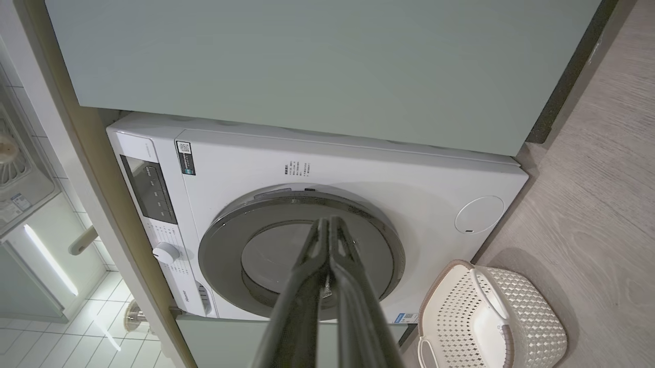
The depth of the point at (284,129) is 46.8 cm.
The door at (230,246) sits 54.6 cm from the camera.
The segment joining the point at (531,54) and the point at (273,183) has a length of 48.0 cm.
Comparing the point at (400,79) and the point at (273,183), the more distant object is the point at (273,183).
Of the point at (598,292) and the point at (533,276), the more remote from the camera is the point at (533,276).
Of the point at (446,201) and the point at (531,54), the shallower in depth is the point at (531,54).
